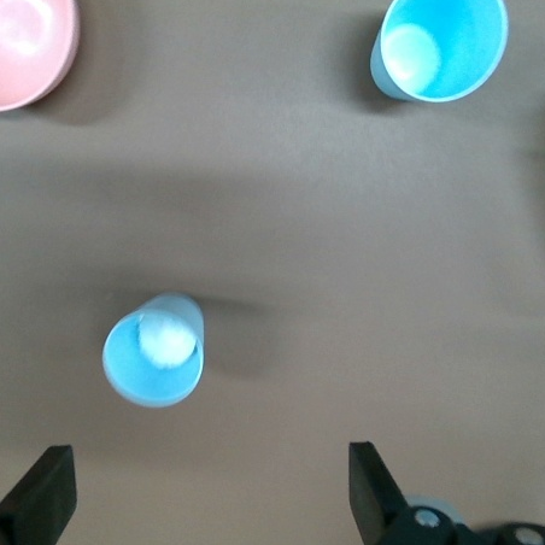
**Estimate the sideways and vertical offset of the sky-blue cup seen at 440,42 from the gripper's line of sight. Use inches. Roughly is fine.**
6 inches right; 8 inches up.

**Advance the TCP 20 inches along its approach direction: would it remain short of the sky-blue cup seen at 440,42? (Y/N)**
N.

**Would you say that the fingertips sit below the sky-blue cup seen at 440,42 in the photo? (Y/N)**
Y.

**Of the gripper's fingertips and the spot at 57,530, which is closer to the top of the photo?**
The gripper's fingertips.

